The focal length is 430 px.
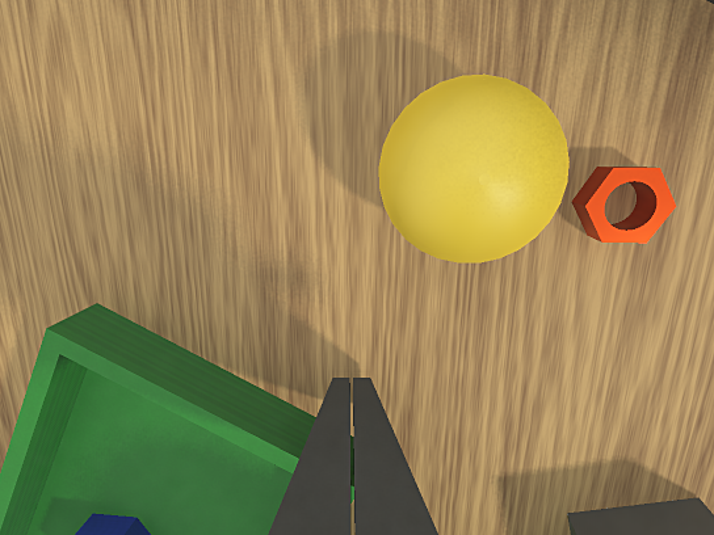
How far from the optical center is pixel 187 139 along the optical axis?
0.130 metres

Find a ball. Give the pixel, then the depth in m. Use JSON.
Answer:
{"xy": [474, 168], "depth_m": 0.083}

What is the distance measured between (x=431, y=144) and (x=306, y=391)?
3.81 inches

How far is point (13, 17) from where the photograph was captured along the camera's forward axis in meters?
0.126

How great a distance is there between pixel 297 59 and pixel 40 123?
83 millimetres

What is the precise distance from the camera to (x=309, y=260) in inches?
5.36

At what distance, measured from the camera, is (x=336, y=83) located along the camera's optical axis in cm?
12.2

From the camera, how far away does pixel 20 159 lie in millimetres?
137

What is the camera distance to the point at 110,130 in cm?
13.2

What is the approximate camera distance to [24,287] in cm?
14.9

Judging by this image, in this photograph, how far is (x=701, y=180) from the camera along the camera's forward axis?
11.9 centimetres

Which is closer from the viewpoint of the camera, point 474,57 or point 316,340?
point 474,57

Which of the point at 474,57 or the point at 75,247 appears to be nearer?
the point at 474,57

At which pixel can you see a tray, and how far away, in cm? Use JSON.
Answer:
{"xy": [139, 459], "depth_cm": 16.0}

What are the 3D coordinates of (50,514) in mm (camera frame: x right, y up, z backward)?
(-123, -100, -172)

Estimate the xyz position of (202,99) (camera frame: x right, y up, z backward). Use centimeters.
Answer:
(-4.5, 4.9, -12.7)

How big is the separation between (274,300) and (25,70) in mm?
101

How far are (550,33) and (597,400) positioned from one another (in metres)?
0.110

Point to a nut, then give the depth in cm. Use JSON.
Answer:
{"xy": [642, 214], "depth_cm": 11.7}
